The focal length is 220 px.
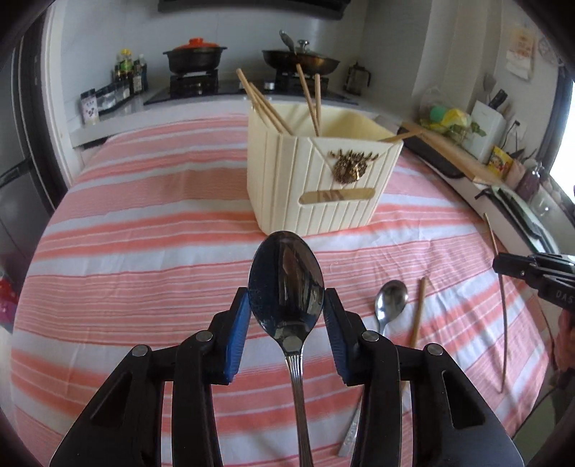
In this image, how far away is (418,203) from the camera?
14.28 inches

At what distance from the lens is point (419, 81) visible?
64.4cm

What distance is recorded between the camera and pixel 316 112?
0.868 ft

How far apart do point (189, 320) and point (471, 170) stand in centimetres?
63.8

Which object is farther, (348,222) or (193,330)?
(348,222)

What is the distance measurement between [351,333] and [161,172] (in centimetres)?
37.9

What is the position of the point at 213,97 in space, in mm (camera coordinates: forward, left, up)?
(534, 212, 411)

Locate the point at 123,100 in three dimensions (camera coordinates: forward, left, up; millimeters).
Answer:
(555, 621, 527)

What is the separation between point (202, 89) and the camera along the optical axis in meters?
0.630

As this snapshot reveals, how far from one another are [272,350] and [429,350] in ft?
0.458

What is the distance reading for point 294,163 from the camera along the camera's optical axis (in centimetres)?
19.0

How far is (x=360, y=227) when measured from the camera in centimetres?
29.5

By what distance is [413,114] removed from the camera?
29.75 inches

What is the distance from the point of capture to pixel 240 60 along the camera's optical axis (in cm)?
83.7

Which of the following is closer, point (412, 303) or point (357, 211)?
point (412, 303)

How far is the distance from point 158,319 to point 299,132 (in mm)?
281

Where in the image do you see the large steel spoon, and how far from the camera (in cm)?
[286,266], 11.1 cm

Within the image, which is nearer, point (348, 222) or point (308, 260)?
point (308, 260)
